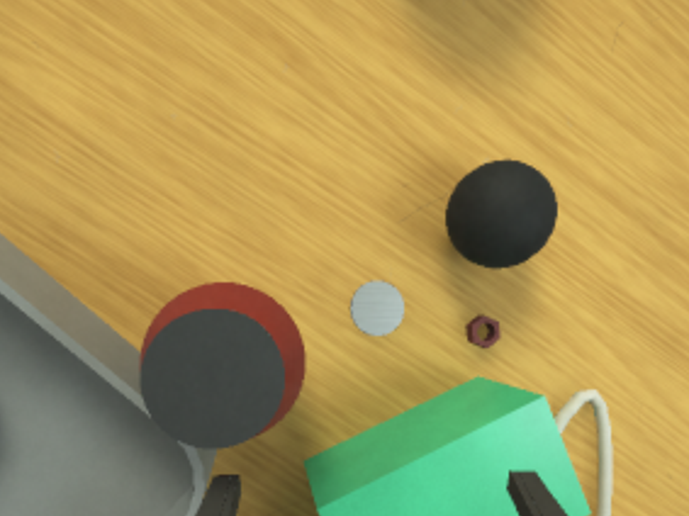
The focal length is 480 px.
Is the bottle seen at (x=220, y=366) or the coin seen at (x=376, y=307) the nearer one? Answer in a sentence.
Between the coin seen at (x=376, y=307) and the bottle seen at (x=220, y=366), the nearer to the camera turns out to be the bottle.

I'd like to know which is nearer the camera: the block seen at (x=437, y=492) or the spot at pixel (x=634, y=419). Answer in a sentence.
Of the block seen at (x=437, y=492) and the spot at pixel (x=634, y=419), nearest the camera position is the block seen at (x=437, y=492).

What's the camera's distance to the nut seen at (x=490, y=332), in cm? Answer in a sentence.
The range from the camera to the nut seen at (x=490, y=332) is 21.7 cm.

What distance separates the block seen at (x=437, y=492) from the spot at pixel (x=602, y=463), in cm? Answer in a sentence.
The block seen at (x=437, y=492) and the spot at pixel (x=602, y=463) are 11.2 cm apart.

In the actual world, the bottle seen at (x=220, y=366) is how far from the ball seen at (x=500, y=212), in cm? Answer in a sentence.
The estimated distance from the ball seen at (x=500, y=212) to the bottle seen at (x=220, y=366) is 12.4 cm.

Please tell me the depth of the ball seen at (x=500, y=212) as seen from the camera. In cm, please. Answer in a sentence.
Looking through the camera, the ball seen at (x=500, y=212) is about 18.2 cm away.

